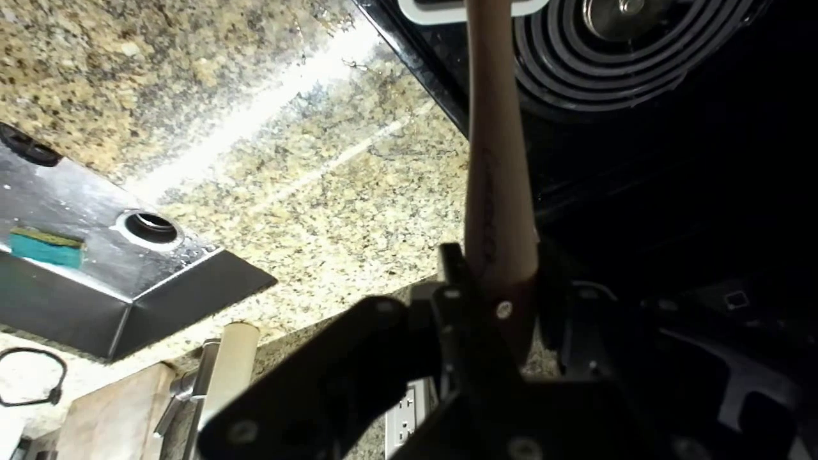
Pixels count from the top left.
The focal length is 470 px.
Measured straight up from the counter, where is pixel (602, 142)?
About 61 mm.

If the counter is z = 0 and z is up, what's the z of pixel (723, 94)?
About 63 mm.

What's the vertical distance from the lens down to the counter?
About 410 mm.

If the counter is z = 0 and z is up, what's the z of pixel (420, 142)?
About 0 mm.

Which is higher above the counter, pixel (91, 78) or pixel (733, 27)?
Pixel (733, 27).

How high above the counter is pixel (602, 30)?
About 66 mm.

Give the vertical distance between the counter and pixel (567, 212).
About 72 mm.

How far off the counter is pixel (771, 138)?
About 70 mm.

